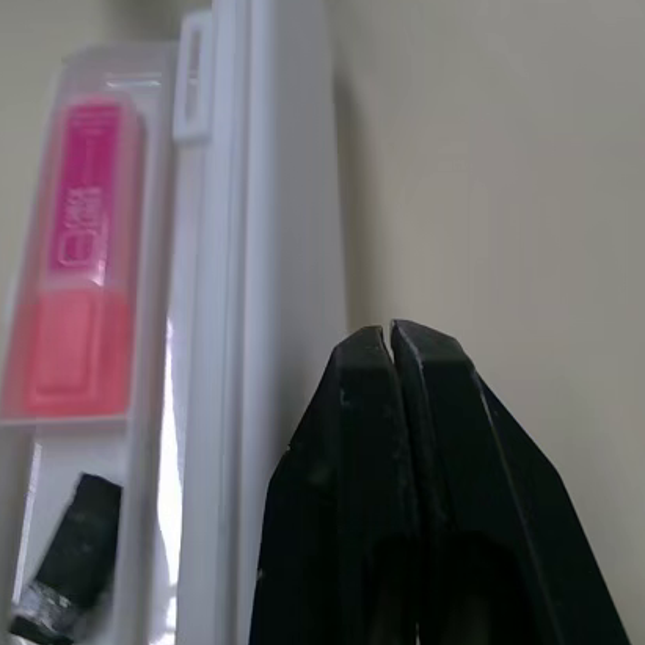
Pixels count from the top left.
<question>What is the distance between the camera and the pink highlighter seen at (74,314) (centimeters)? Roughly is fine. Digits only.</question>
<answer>18</answer>
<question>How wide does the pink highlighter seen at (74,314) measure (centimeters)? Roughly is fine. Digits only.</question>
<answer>3</answer>
